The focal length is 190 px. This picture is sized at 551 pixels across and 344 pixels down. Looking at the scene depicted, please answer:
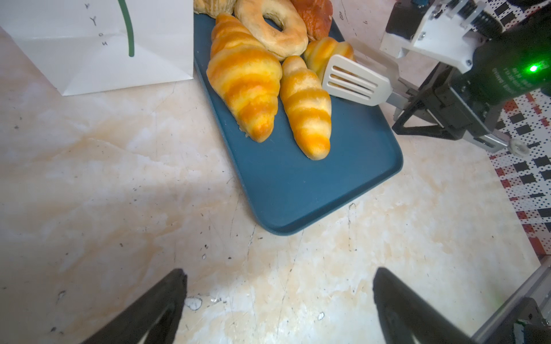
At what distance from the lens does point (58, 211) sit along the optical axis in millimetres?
143

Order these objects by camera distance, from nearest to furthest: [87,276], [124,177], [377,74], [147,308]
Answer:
[147,308] < [87,276] < [124,177] < [377,74]

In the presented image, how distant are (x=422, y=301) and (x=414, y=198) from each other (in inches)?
11.68

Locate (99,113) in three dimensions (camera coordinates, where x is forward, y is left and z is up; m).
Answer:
(0.172, 0.161, 0.047)

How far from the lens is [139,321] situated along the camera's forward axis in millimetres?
70

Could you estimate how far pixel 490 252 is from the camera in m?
0.36

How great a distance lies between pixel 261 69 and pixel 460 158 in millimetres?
471

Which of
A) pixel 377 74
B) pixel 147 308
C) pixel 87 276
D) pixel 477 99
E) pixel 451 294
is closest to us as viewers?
pixel 147 308

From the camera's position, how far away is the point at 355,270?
229 mm

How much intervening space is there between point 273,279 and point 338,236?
9.3 centimetres

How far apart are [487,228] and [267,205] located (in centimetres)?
45.9

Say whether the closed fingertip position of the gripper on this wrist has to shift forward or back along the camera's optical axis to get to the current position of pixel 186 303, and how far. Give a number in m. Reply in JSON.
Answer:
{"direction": "forward", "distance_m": 0.062}

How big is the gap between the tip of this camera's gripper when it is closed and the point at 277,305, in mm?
113

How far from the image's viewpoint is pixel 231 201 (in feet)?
0.64

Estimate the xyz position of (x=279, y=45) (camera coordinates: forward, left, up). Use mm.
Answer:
(248, 1, 149)

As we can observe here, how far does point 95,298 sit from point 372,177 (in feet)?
1.03

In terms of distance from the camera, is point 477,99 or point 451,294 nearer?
point 477,99

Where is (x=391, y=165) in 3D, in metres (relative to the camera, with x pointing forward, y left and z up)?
(0.309, -0.177, 0.007)

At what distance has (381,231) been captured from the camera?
0.868 ft

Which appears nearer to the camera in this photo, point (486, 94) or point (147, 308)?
point (147, 308)

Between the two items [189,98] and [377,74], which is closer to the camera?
[189,98]

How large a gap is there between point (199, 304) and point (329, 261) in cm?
13.7

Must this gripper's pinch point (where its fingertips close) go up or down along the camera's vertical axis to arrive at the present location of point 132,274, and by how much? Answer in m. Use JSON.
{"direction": "down", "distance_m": 0.024}

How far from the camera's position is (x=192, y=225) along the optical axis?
0.575 feet

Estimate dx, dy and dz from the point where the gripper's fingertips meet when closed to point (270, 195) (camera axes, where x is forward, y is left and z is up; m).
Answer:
(0.118, 0.009, 0.025)

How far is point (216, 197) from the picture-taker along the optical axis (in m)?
0.19

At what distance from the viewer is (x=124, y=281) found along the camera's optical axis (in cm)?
14.6
